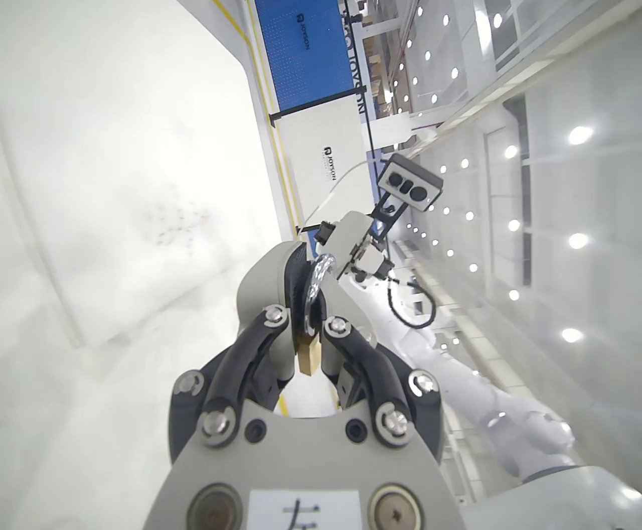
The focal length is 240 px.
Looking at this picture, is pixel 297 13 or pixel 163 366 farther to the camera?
pixel 297 13

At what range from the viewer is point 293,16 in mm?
2588

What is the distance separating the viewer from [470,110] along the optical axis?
4.850 meters

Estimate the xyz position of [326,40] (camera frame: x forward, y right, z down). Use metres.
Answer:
(2.619, 0.166, -2.570)

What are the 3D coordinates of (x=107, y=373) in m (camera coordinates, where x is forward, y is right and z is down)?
(0.195, -0.176, 0.093)

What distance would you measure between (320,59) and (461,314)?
730.2 cm

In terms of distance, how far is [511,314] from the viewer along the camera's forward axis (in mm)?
5575

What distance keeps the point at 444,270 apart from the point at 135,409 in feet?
29.033

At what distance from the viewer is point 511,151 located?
14.534 feet

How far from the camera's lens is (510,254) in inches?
202.93

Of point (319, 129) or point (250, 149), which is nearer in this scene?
point (250, 149)

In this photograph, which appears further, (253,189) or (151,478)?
(253,189)

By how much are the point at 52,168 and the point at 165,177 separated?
12.1 centimetres

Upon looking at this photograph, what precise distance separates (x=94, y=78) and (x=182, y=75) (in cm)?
16.6

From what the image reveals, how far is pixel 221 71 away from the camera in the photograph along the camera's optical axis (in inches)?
17.78

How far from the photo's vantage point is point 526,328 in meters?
5.198

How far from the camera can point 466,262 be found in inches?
266.19

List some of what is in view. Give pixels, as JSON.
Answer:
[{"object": "silver shackle", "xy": [317, 279]}]
